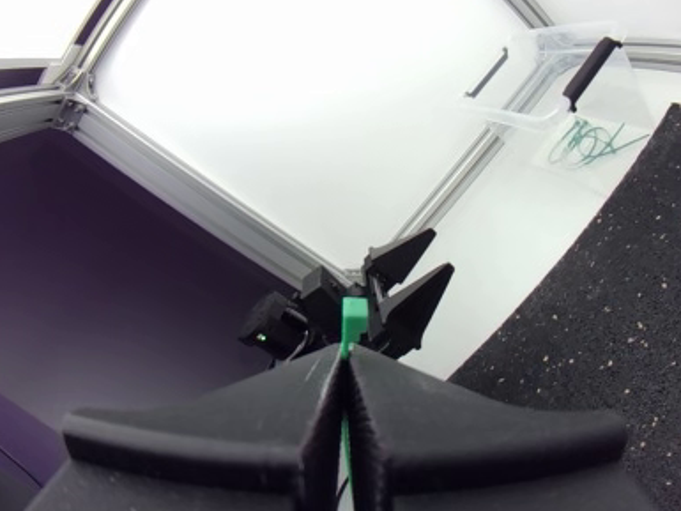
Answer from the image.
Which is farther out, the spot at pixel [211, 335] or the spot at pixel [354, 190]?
the spot at pixel [211, 335]
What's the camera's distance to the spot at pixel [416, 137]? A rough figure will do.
around 77 cm
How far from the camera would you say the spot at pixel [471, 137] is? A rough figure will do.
around 78 cm
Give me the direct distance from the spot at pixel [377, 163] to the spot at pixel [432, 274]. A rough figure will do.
around 47 cm
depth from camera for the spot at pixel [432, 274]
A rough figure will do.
around 36 cm
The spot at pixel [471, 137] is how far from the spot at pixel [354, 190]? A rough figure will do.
around 27 cm
